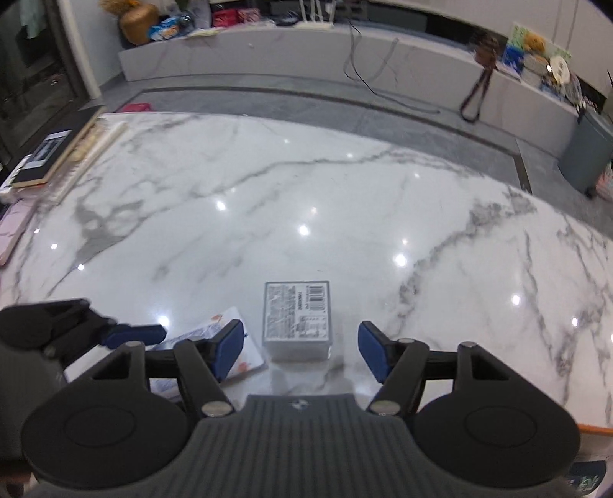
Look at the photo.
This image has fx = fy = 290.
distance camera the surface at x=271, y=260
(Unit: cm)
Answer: 26.0 cm
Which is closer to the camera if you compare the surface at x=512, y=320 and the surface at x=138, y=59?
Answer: The surface at x=512, y=320
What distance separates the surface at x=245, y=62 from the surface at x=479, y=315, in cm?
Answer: 175.8 cm
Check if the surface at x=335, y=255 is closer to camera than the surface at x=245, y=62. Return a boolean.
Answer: True
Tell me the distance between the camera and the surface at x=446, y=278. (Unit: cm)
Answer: 24.2 cm
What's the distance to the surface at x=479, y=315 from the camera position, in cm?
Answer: 22.0 cm
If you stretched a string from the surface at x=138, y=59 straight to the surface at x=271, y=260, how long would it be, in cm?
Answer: 235.4 cm
